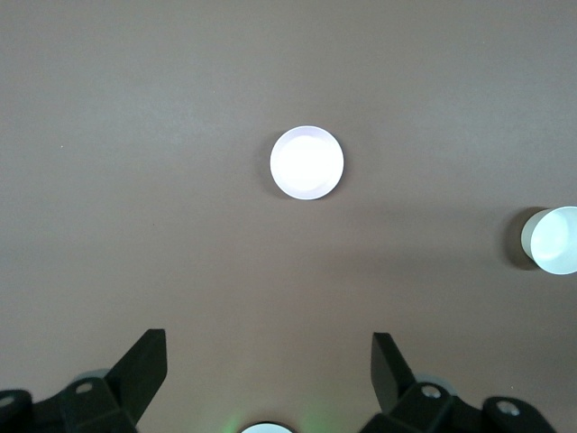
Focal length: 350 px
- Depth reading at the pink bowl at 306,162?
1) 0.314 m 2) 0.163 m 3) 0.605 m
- 3)
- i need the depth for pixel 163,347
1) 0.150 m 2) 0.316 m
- 1)
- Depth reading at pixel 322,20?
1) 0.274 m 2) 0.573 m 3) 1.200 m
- 2)
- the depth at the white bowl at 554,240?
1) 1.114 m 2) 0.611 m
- 2)
